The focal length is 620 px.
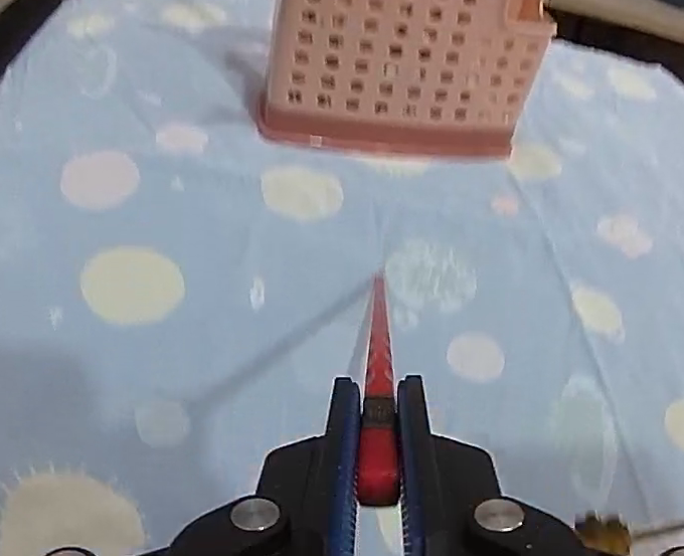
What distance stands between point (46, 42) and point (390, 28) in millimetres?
296

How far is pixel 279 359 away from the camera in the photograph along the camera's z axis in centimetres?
28.5

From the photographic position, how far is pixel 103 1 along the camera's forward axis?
0.510 metres

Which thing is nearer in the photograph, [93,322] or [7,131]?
[93,322]

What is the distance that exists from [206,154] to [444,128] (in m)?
0.160

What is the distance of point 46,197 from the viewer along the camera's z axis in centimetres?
32.7

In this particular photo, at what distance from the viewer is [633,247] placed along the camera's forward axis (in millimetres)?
380

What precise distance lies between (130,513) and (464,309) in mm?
195

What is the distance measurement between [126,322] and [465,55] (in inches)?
10.16

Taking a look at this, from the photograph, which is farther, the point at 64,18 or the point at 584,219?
the point at 64,18

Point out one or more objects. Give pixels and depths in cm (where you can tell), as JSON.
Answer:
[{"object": "pink perforated plastic utensil holder", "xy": [407, 54], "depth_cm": 36.4}, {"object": "slim red chopstick", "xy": [379, 346]}]

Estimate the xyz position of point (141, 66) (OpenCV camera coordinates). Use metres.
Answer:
(-0.155, -0.158, 0.435)

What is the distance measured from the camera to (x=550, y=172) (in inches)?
16.82

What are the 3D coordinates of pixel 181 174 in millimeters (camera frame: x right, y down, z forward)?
(-97, -61, 359)

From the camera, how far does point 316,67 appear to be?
0.367m

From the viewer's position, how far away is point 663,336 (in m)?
0.330

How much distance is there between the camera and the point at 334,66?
36.8cm

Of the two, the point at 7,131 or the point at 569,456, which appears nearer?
the point at 569,456
